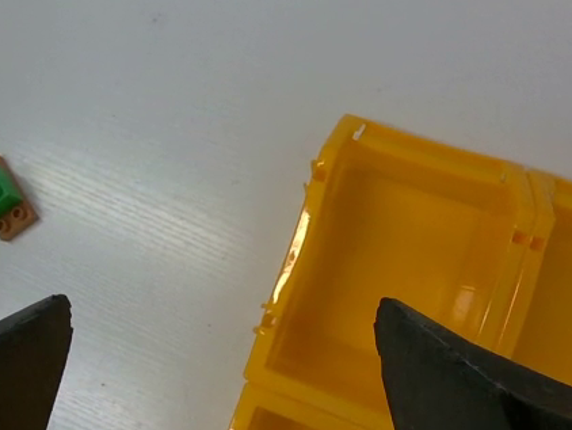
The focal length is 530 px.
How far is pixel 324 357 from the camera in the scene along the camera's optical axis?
35.9 cm

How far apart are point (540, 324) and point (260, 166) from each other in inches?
8.46

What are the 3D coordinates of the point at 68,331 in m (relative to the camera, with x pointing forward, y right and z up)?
(0.145, -0.062, -0.033)

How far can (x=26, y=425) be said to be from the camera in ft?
0.370

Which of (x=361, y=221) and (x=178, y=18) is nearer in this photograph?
(x=361, y=221)

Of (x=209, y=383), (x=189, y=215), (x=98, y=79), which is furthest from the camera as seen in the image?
(x=98, y=79)

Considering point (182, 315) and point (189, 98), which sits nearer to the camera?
point (182, 315)

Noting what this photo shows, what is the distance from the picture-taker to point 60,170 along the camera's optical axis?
0.399m

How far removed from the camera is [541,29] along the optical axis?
39.6 centimetres

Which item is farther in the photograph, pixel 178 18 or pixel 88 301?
pixel 178 18

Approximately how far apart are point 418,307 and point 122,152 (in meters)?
0.241

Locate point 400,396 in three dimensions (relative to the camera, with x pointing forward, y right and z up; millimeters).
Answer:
(126, 27, -43)

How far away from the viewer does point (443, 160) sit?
1.117 ft

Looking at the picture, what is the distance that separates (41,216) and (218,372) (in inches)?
7.09

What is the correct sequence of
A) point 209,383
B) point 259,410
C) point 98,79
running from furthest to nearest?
point 98,79 → point 209,383 → point 259,410

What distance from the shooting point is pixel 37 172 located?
0.400 metres

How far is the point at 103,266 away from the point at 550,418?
356 mm

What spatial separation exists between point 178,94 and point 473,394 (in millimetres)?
357

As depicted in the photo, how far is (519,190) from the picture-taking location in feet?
1.028

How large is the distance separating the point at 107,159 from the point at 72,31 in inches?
4.43

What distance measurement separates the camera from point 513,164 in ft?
1.126

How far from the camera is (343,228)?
37.3cm

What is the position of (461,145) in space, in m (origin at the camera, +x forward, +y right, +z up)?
(0.384, 0.121, 0.048)
